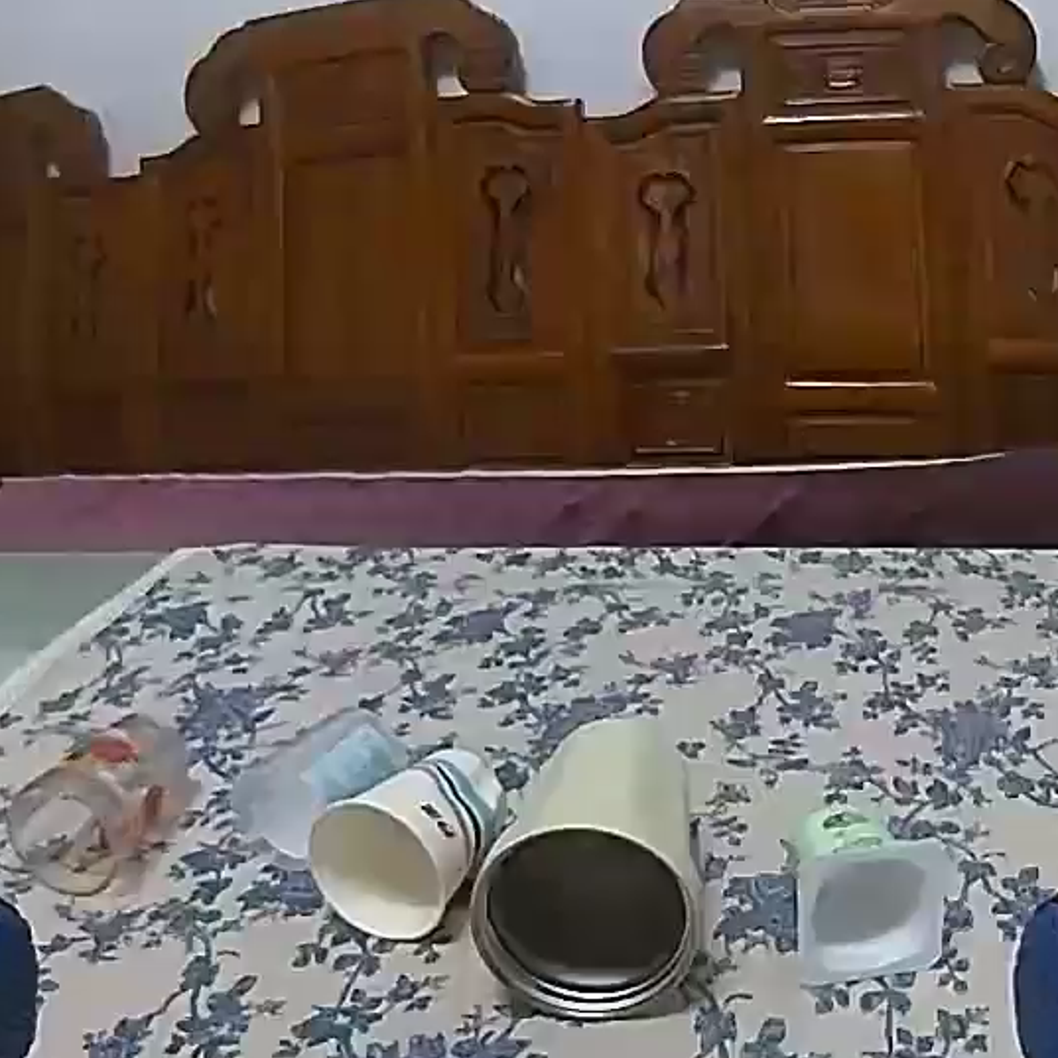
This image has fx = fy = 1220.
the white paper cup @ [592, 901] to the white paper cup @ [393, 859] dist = 95 mm.
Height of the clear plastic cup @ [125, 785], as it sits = 59 mm.
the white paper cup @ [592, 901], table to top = 88 mm.
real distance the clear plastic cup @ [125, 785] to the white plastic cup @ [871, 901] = 373 mm.
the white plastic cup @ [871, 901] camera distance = 468 mm.
